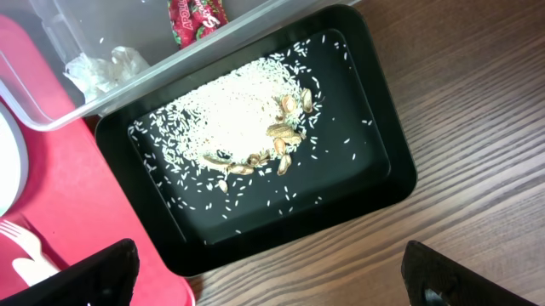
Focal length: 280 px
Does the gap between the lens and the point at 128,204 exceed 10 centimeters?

Yes.

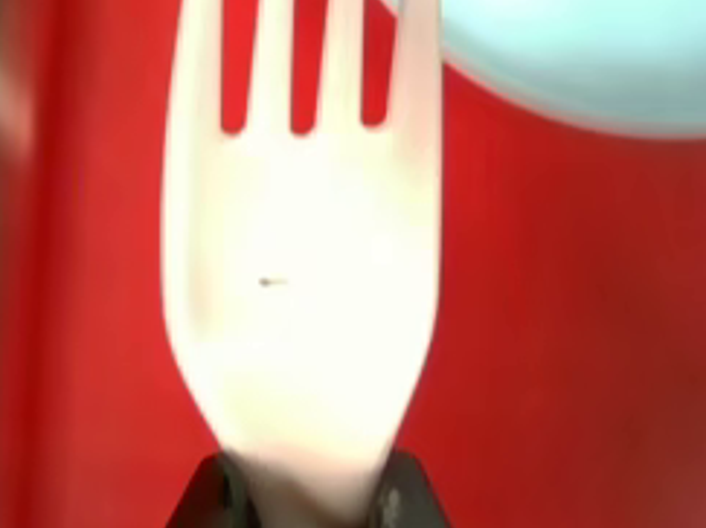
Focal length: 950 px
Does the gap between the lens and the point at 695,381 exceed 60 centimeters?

No.

